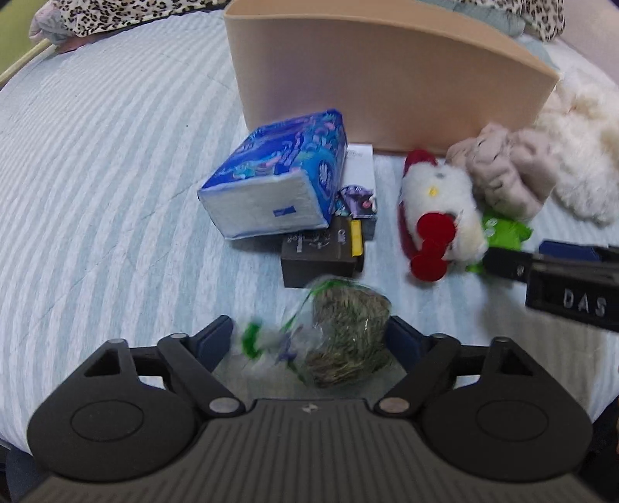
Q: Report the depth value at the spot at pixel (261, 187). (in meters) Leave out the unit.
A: 0.129
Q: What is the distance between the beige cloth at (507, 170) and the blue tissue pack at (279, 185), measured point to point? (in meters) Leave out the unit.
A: 0.156
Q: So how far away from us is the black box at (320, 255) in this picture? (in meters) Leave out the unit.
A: 0.146
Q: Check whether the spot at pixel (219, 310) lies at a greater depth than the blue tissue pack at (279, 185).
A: yes
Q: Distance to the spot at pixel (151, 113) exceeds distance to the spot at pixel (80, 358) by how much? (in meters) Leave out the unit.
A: 0.113
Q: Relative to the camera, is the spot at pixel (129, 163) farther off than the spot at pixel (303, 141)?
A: yes
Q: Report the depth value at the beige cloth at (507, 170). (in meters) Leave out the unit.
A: 0.160
